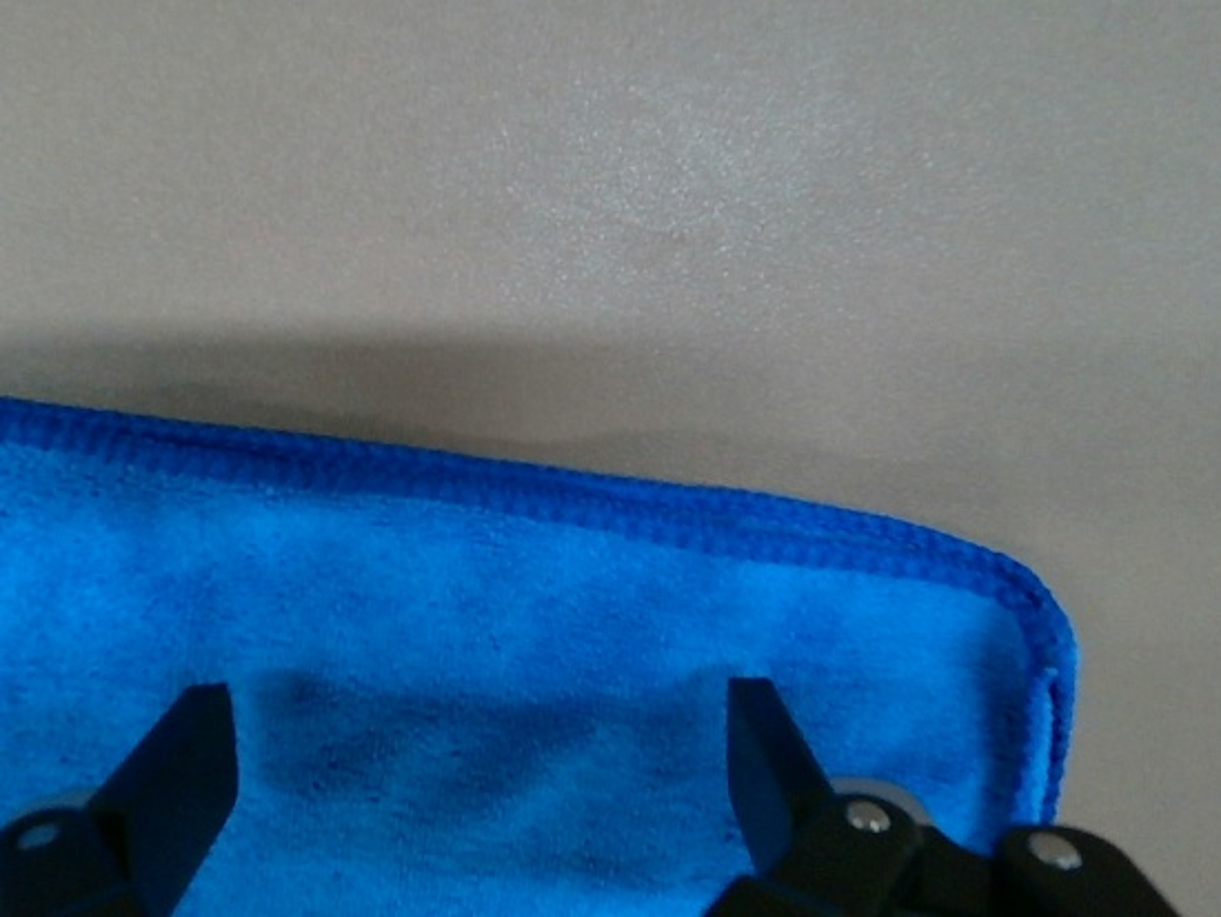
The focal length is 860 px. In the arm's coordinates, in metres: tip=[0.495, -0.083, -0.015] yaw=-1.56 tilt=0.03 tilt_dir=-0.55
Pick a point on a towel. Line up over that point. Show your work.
Towel: at (489, 629)
Where the gripper would land: (481, 700)
Offset right in the picture ≈ 0.002 m
Offset up in the picture ≈ 0.019 m
Picture right, in the arm's axes = (cos(yaw), sin(yaw)) = (cos(-1.56), sin(-1.56)) = (0.011, -1.000)
Picture up, in the arm's axes = (-sin(yaw), cos(yaw)) = (1.000, 0.011)
Move = offset right · picture right + offset up · picture up = 0.002 · (0.011, -1.000) + 0.019 · (1.000, 0.011) = (0.019, -0.002) m
Goal = tip + move = (0.495, -0.083) + (0.019, -0.002) = (0.514, -0.085) m
Distance to move = √(0.019² + (-0.002)²) = 0.019 m
Lined up to begin with (within 0.02 m)? 0.019 < 0.02, so yes
